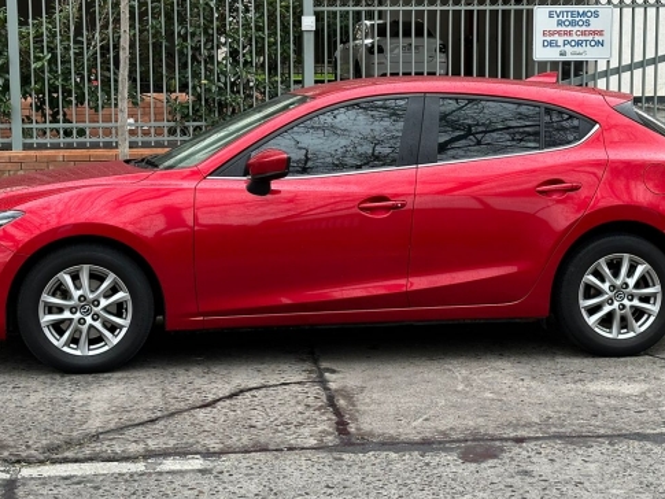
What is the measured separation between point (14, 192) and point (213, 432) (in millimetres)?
1856

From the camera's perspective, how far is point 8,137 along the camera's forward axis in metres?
13.6

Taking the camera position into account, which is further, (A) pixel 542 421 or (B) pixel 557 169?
(B) pixel 557 169

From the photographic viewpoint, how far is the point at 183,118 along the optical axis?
45.3 ft

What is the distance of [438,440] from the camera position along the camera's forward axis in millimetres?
5390

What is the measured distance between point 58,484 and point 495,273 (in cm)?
276

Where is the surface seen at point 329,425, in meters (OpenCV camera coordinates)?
(-0.01, 0.79, 5.63)

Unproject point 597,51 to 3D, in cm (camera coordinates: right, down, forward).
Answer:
(293, -219, 1378)

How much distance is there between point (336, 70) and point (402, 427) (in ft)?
28.8

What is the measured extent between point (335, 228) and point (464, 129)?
96cm

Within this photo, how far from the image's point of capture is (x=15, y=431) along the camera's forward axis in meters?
5.54

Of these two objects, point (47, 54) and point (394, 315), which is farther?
point (47, 54)

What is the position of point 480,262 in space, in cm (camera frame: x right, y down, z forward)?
(79, 7, 665)

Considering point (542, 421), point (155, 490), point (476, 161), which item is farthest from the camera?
point (476, 161)

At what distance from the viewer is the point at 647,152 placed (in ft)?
22.5

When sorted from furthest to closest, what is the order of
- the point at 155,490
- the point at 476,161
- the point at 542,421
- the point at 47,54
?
1. the point at 47,54
2. the point at 476,161
3. the point at 542,421
4. the point at 155,490

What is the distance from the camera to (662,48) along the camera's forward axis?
21417 mm

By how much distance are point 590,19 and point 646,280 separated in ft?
24.4

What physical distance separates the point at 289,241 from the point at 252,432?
1239 millimetres

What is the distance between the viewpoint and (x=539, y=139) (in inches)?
270

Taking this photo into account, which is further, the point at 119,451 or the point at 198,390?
the point at 198,390

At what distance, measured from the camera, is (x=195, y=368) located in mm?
6694

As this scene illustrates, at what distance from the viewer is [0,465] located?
508 centimetres
